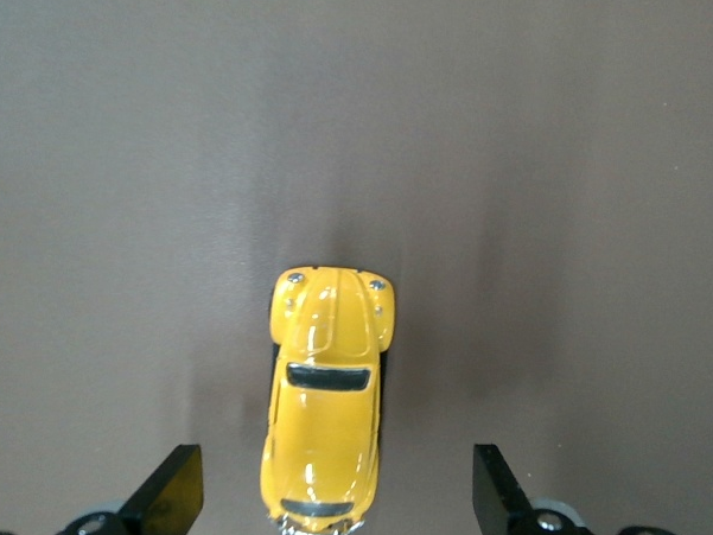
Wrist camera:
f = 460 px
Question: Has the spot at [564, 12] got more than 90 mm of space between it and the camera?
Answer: yes

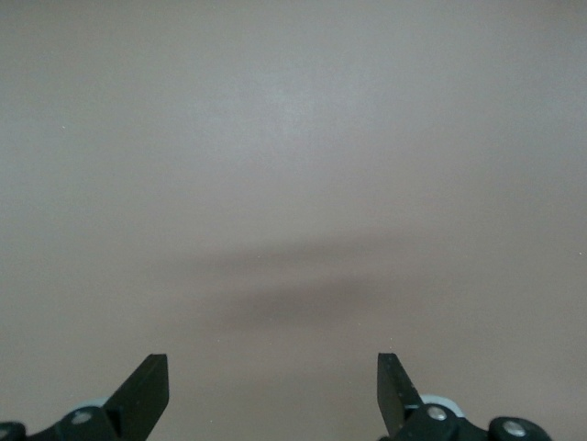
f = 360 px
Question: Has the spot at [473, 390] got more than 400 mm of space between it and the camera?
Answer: yes

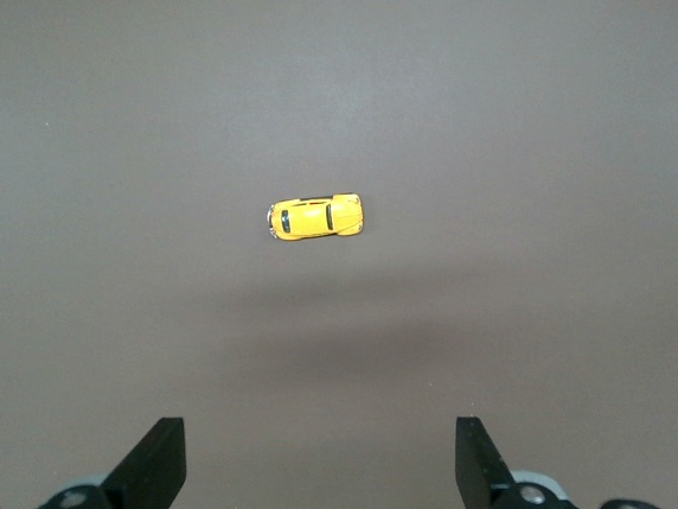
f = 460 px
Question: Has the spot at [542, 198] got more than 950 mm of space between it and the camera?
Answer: no

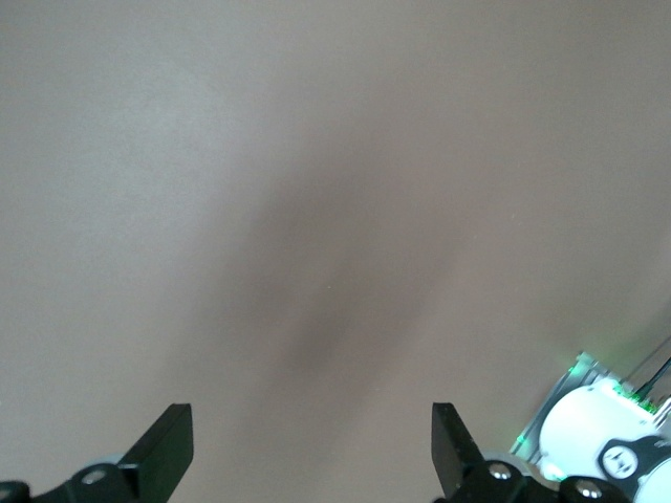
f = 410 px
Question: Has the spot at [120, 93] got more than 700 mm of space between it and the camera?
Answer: no

